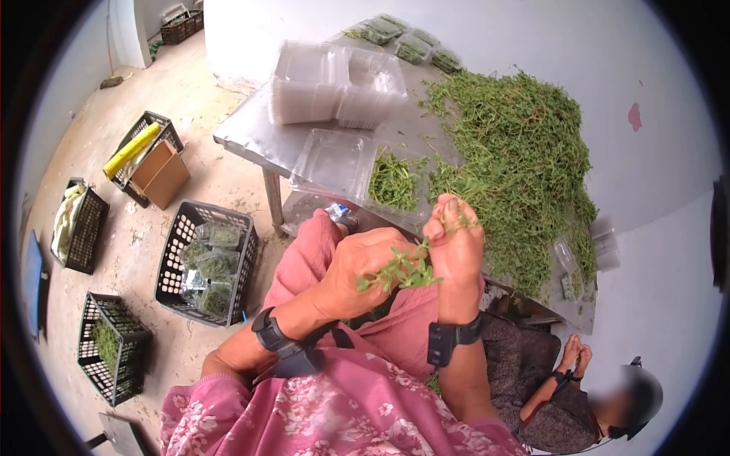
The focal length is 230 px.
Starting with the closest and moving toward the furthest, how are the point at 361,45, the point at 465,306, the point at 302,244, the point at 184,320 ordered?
the point at 465,306
the point at 302,244
the point at 361,45
the point at 184,320

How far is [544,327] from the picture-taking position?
125.3 cm

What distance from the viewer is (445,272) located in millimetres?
287

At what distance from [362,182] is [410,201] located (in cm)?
9.0

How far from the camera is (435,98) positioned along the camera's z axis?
1.844 ft

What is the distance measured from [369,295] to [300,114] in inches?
12.97

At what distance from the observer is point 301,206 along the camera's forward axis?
1.00 metres

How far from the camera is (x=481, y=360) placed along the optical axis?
0.29m

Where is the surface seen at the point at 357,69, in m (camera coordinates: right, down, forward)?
(-0.032, -0.334, 0.386)

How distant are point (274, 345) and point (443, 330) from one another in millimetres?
209

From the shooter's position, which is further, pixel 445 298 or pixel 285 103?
pixel 285 103

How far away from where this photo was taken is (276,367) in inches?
9.82

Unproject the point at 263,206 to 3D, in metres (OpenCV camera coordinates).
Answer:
(-0.565, -0.146, 1.101)

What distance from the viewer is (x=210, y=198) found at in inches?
40.13

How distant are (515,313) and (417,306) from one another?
5.091 feet

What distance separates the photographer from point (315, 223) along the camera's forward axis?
1.718 ft

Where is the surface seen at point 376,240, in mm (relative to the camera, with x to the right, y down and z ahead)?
(2, 5, 221)

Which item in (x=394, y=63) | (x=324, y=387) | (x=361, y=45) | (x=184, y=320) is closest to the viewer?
(x=324, y=387)

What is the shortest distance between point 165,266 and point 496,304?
1.66 meters

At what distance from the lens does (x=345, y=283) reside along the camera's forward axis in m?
0.21

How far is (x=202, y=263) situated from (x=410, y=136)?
2.893ft

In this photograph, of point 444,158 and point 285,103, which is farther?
point 444,158

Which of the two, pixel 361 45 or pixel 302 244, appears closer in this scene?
pixel 302 244
